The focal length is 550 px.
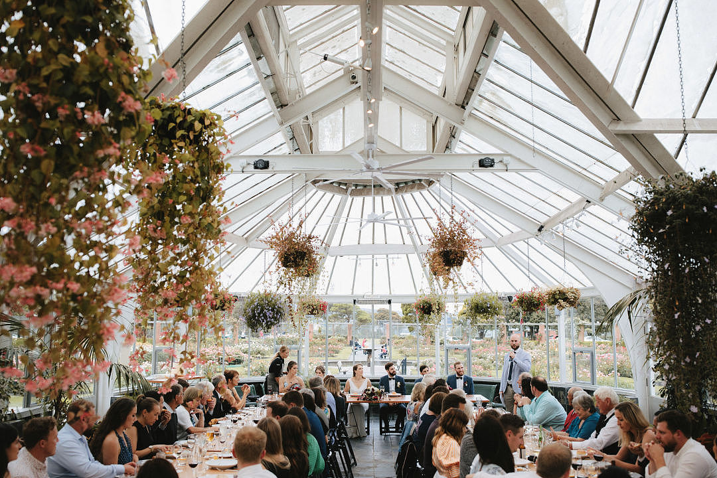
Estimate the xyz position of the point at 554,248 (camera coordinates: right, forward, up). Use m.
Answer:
(4.15, 11.73, -0.20)

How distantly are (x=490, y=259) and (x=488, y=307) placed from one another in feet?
9.51

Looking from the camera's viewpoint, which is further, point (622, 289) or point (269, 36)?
point (622, 289)

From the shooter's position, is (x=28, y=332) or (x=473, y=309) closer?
(x=28, y=332)

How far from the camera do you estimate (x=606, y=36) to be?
17.4ft

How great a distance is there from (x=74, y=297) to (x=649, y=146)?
608 cm

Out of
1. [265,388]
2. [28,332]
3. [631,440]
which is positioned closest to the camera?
[28,332]

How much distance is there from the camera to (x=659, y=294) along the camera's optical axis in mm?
4633

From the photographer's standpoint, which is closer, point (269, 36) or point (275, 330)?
point (269, 36)

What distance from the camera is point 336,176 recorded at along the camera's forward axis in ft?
36.0

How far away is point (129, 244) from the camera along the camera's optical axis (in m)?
2.19

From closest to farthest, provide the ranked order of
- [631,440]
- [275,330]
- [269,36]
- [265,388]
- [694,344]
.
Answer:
1. [694,344]
2. [631,440]
3. [269,36]
4. [265,388]
5. [275,330]

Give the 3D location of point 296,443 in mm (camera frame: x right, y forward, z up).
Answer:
(-541, 4836, -1780)

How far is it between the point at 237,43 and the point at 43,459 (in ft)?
15.0

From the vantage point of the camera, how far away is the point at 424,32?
7.71 metres

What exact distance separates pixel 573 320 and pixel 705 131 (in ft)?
31.0

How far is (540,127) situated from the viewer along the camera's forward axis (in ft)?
25.6

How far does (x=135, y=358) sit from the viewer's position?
2.72 meters

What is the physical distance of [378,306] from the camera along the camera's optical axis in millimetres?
17016

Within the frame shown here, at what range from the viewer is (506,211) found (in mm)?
11875

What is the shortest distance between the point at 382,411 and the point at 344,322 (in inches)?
198

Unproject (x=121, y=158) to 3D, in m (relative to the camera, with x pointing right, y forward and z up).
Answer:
(-0.84, 1.96, 0.29)

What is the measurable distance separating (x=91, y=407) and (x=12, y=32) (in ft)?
8.22
